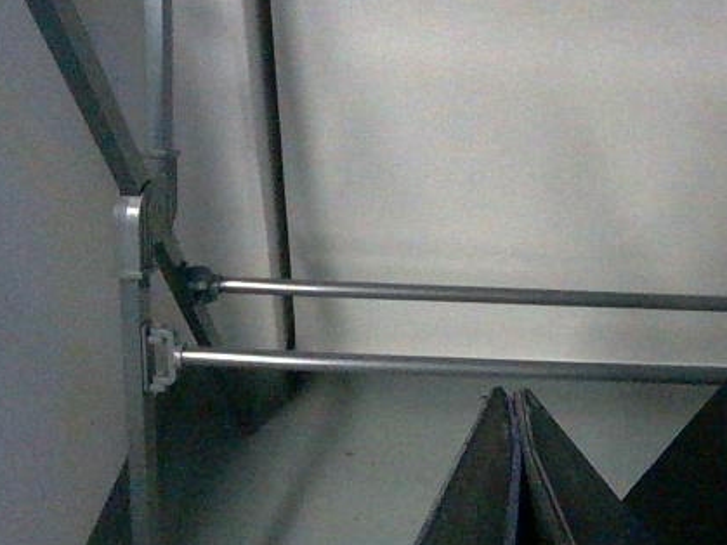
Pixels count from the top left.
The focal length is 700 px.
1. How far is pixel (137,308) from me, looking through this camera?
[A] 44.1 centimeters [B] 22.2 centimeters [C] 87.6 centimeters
[C]
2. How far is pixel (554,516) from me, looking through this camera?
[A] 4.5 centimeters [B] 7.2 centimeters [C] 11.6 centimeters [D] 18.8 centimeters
[B]
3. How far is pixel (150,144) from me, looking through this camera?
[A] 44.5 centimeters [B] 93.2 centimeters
[B]
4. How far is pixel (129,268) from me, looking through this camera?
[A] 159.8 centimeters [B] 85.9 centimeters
[B]
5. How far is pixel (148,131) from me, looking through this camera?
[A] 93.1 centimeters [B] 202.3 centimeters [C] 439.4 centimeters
[A]
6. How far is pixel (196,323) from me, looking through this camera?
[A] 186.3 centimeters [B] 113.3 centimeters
[B]
